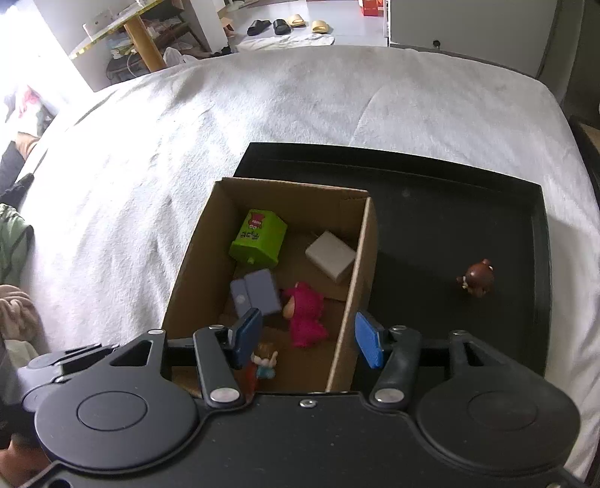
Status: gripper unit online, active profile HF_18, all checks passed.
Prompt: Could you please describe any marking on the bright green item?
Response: The bright green item has a pinkish-red picture and some dark lettering on it.

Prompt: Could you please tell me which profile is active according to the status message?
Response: HF_18

Prompt: Please tell me the depth of the brown bear figurine at (476, 280) as seen from the camera. Roughly is fine. Tell me briefly.
Response: Its depth is about 244 millimeters.

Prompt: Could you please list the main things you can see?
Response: I can see an open cardboard box holding several small toys and blocks, a black tray, a small brown figurine, a pale bed cover, some footwear on the floor and a black gripper with blue tips.

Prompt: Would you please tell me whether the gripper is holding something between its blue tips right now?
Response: No, the blue tips are apart and not gripping anything.

